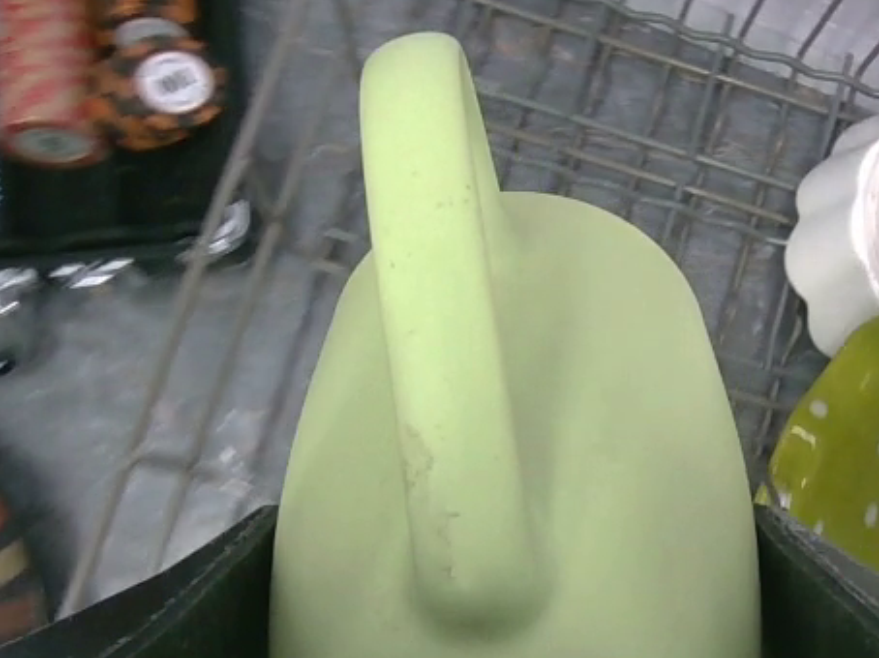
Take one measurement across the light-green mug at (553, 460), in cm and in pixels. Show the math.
True span ≈ 6.4 cm
Edge pixels: (289, 460), (740, 460)
Apparent span = 740 - 289 = 451 px
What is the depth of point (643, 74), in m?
0.388
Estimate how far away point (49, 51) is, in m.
0.327
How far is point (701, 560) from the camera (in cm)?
10.6
